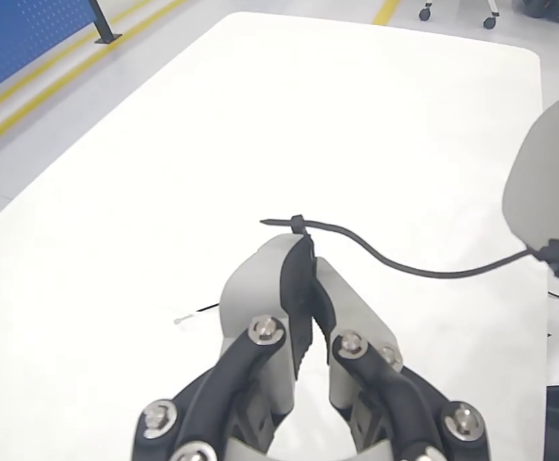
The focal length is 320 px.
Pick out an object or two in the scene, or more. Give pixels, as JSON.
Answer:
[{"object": "black zip tie", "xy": [439, 273]}]

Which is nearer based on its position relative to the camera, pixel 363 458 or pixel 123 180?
pixel 363 458

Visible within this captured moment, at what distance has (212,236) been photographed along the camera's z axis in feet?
1.11

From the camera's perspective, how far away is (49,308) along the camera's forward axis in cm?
30.5

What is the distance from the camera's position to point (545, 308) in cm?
24.5

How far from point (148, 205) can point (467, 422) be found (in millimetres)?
371

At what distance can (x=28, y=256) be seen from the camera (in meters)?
0.35

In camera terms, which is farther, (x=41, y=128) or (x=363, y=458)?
(x=41, y=128)

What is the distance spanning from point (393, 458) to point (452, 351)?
0.22 metres

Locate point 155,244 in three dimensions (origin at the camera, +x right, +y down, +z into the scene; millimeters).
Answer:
(-128, 15, 339)

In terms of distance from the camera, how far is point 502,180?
0.34m

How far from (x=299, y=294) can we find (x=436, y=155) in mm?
343

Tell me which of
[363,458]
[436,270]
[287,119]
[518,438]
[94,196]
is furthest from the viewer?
[287,119]

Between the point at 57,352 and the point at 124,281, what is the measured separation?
0.266 feet

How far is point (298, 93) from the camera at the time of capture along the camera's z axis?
48.1 centimetres

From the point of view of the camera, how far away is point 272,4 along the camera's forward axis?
230.2 cm

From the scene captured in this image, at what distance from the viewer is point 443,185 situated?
0.34 meters

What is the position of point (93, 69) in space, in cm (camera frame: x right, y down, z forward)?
(-108.3, -93.4, 196.4)
